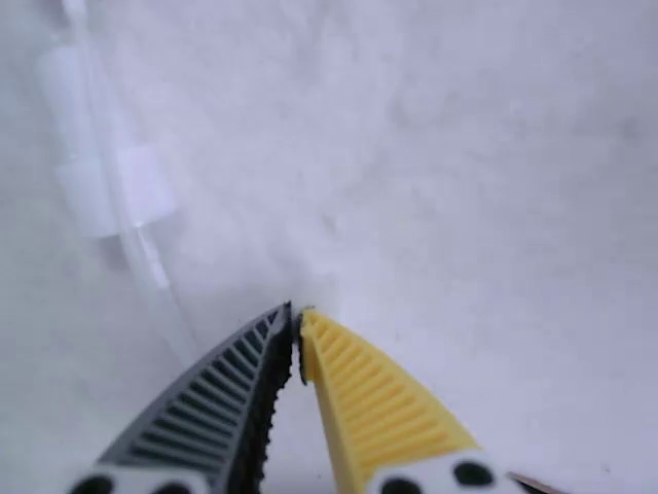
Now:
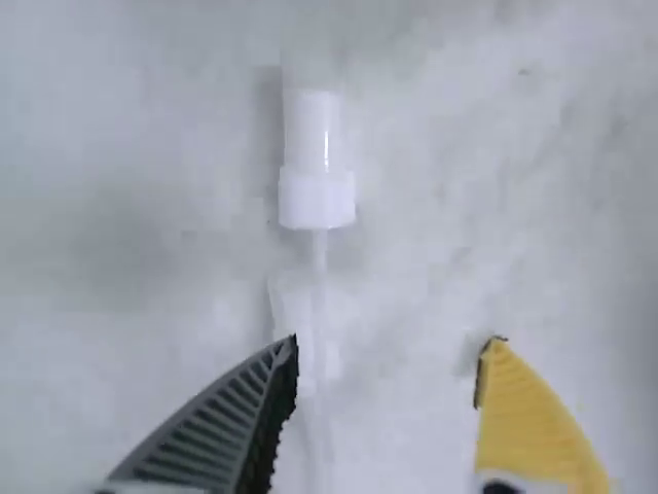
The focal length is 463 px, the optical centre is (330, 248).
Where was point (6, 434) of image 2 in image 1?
out of view
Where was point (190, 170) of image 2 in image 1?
out of view
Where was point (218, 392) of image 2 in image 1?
on the gripper
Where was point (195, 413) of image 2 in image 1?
on the gripper
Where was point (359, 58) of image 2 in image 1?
out of view
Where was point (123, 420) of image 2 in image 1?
out of view
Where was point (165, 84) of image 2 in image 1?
out of view
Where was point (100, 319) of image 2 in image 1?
out of view
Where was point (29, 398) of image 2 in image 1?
out of view
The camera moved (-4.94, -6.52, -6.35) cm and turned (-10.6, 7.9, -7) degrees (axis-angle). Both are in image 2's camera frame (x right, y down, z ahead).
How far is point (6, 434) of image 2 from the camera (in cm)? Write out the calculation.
Match in image 1: out of view, so can't triangulate
Depth ≈ 20.9 cm
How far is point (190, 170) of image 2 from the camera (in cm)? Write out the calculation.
Match in image 1: out of view, so can't triangulate
Depth ≈ 14.8 cm
